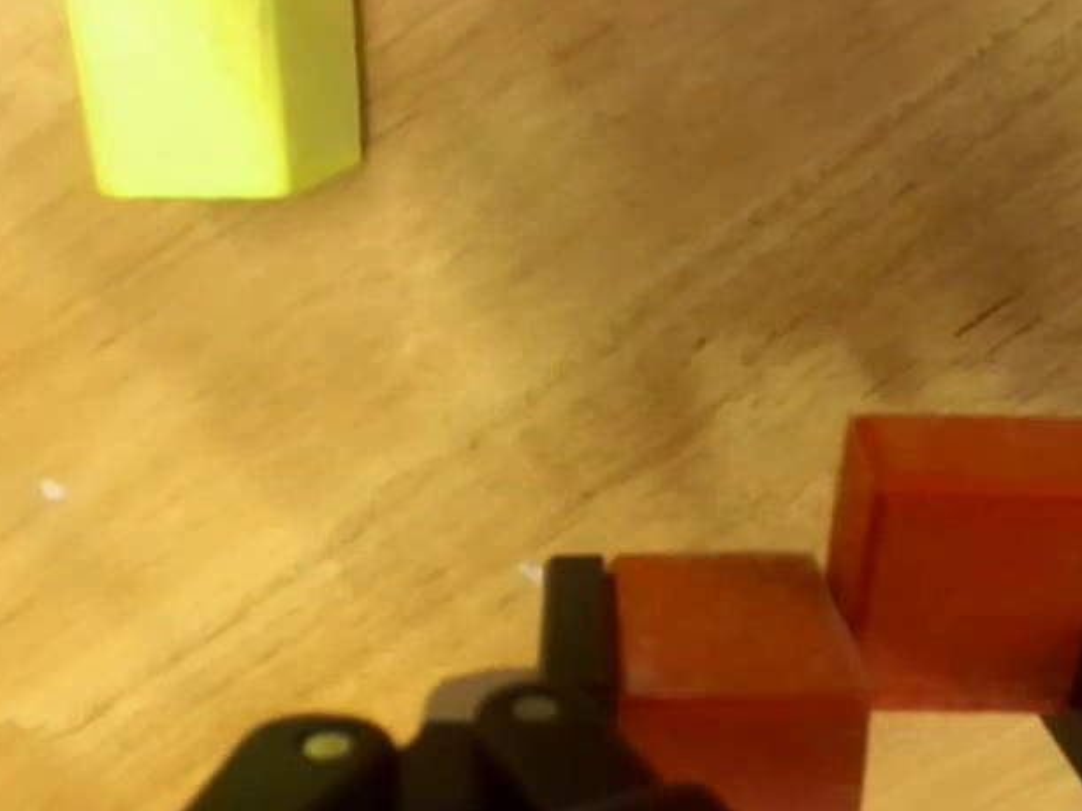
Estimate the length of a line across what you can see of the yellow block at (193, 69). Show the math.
Actual size ≈ 4.0 cm
Edge pixels: (78, 69), (356, 69)
Size in the image = 356 − 78 = 278 px
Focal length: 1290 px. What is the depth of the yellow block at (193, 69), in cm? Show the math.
Depth = focal length × actual size ÷ size in the image = 1290 × 4.0 ÷ 278 = 18.6 cm
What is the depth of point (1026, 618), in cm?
15.4
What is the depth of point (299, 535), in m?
0.24
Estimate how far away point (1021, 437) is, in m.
0.16
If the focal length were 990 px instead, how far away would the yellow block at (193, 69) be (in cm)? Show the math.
Depth = focal length × actual size ÷ size in the image = 990 × 4.0 ÷ 278 = 14.2 cm
